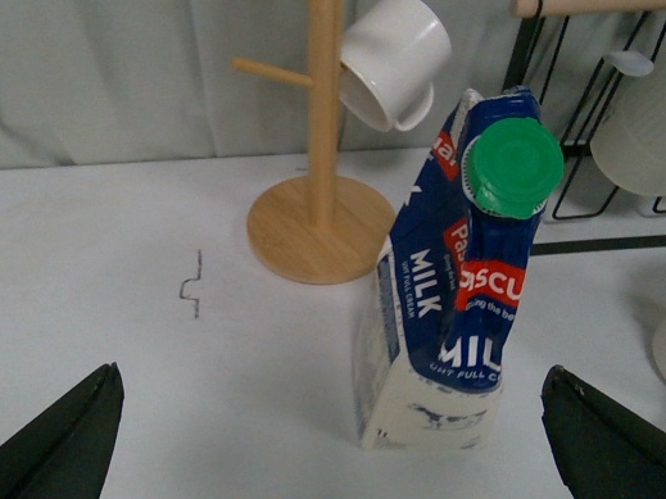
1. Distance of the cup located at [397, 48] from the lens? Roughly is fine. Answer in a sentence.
Along the camera's viewing axis, the cup located at [397, 48] is 32 centimeters out.
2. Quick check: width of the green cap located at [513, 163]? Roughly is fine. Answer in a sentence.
To fit around the green cap located at [513, 163], the fingers should spread 3 centimeters.
